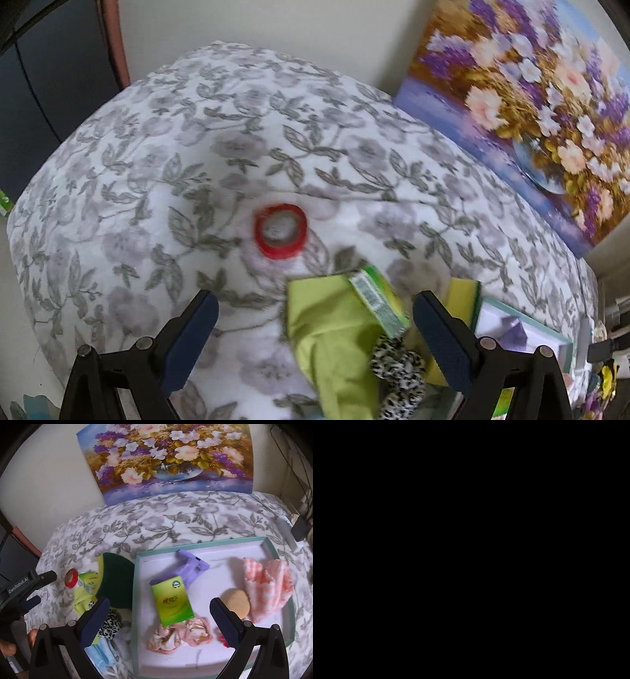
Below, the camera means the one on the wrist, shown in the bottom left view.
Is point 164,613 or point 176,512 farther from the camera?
point 176,512

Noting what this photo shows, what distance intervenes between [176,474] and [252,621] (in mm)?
445

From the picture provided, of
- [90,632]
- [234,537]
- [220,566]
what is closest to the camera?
[90,632]

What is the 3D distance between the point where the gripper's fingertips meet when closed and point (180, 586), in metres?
0.047

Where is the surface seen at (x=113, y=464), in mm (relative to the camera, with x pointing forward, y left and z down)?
(304, 162, -347)

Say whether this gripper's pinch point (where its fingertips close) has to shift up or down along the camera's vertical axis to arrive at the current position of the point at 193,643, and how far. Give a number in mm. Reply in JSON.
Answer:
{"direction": "down", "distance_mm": 74}

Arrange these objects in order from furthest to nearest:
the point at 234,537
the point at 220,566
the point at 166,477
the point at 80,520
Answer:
the point at 80,520 → the point at 166,477 → the point at 234,537 → the point at 220,566

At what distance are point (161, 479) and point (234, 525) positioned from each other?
0.914 ft

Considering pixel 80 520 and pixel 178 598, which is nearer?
pixel 178 598

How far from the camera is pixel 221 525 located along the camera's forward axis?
25.9cm

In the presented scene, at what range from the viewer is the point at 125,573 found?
218mm

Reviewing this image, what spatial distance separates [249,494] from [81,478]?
27.92 inches

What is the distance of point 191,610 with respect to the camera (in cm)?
15.0

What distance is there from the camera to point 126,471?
32.8cm

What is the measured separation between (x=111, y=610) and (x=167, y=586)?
5.02 inches

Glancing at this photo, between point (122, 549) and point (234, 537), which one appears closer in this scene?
point (234, 537)

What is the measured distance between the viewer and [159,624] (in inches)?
7.38

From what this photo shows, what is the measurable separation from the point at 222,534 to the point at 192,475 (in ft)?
0.789

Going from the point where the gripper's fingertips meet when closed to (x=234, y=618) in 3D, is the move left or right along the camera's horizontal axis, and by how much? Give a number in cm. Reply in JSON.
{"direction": "right", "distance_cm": 5.3}

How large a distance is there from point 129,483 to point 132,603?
1.325 feet

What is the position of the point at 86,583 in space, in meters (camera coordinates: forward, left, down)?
(0.213, 0.147, 0.044)

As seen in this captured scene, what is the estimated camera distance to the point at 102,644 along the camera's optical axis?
16.7cm

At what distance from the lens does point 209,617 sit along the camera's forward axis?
17.2 cm

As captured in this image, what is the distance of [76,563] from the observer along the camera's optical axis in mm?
307

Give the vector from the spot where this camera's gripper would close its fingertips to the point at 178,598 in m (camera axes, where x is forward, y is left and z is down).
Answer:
(0.031, -0.026, 0.014)

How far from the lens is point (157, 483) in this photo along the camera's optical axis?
1.179 feet

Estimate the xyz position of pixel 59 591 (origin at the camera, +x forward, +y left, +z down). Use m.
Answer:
(0.285, 0.324, 0.096)
